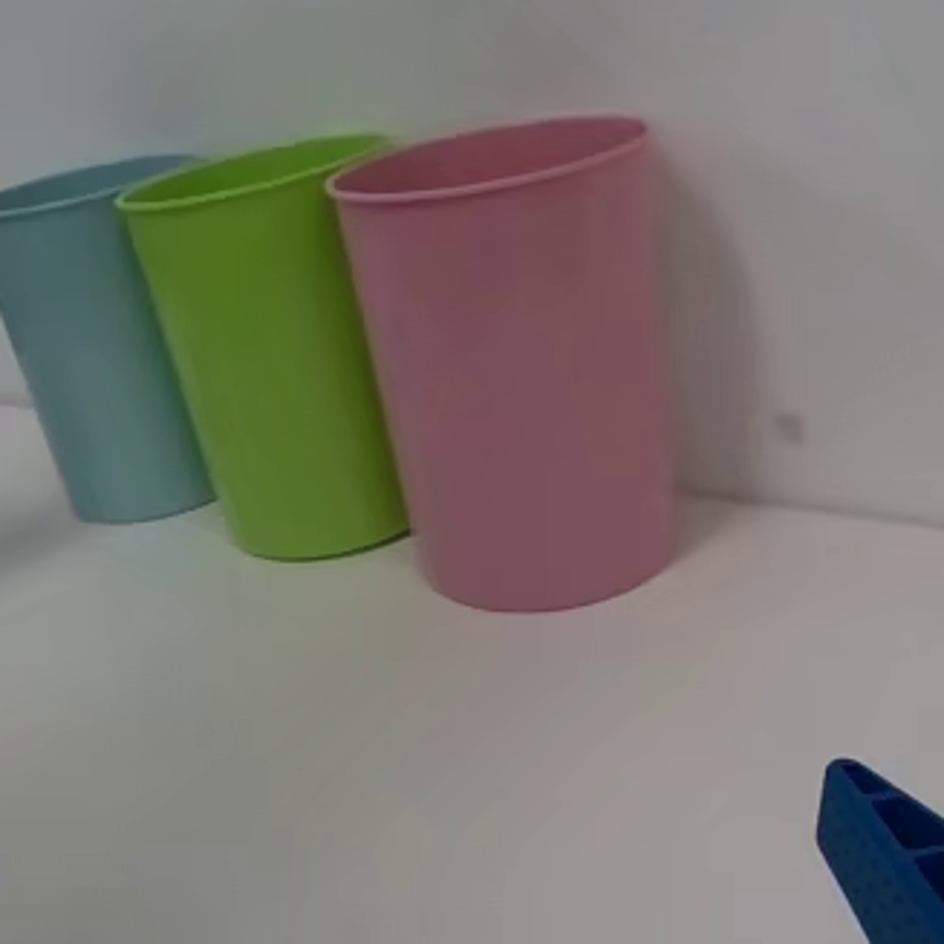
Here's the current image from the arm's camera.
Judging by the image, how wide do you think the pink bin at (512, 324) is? ~13.2 cm
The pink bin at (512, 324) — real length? ~24.9 cm
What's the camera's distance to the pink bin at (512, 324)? ~48.5 cm
